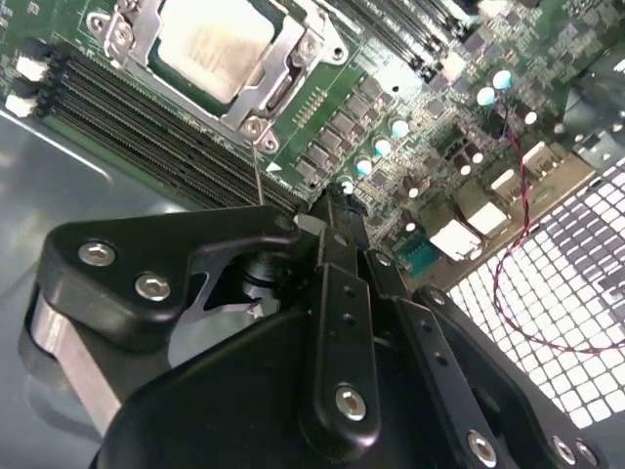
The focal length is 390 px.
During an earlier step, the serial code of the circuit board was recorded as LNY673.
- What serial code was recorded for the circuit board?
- The serial code recorded for the circuit board was LNY673.
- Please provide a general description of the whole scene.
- A black mechanical gripper with silver screws extends over a green circuit board. The board carries a processor held in a metal frame, long black slots and many small components. A thin twisted pair of wires runs across a metal mesh panel on the right.
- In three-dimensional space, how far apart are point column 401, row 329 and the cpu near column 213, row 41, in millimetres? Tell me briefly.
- Close to 146 millimeters.
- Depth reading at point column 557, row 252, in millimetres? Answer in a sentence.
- That's 165 millimeters.
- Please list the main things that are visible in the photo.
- Green circuit board, processor in metal frame, black slots, black gripper, twisted wires, metal mesh.
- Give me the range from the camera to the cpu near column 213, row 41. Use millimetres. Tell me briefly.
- 168 millimeters from the camera.
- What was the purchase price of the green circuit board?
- The price of the circuit board cannot be determined from the photo.
